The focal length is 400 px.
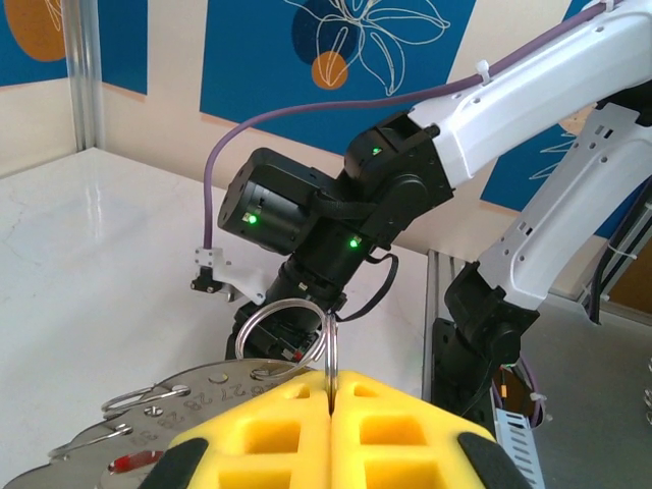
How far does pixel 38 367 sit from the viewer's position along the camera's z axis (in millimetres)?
384

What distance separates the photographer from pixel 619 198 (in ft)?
1.157

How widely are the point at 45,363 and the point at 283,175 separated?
0.313m

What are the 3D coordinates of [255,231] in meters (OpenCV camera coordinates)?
(-0.053, -0.009, 0.295)

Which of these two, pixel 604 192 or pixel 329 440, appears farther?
pixel 604 192

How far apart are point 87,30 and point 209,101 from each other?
25.0 centimetres

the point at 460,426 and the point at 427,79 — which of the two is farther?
the point at 427,79

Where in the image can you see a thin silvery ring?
(333, 344)

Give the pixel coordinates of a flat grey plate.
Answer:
[188, 400]

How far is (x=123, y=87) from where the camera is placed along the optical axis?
77.0 centimetres

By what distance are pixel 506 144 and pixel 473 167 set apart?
0.031 meters

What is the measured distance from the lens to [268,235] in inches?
11.78

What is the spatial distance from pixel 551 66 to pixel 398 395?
292mm

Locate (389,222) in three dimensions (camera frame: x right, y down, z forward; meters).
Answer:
(0.047, -0.016, 0.302)

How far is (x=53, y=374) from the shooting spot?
1.248 feet

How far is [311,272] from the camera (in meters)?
0.328

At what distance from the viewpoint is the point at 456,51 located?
608mm

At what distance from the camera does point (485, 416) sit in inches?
17.53

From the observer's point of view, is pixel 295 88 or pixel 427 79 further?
pixel 295 88
